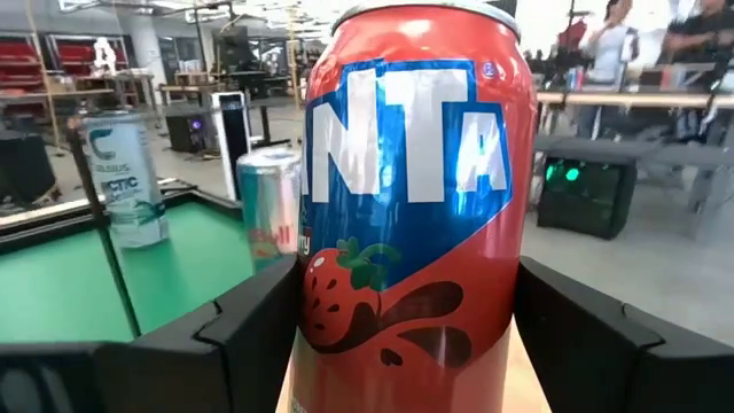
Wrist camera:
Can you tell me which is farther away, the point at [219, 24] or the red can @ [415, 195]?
The point at [219, 24], it's more distant.
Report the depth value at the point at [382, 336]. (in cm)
I'd say 8.3cm.
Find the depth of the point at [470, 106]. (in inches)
Looks like 3.2in.
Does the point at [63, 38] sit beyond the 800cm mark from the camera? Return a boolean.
false
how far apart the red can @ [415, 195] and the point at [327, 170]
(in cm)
My estimate is 2.2cm.
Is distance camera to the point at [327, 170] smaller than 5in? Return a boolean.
true
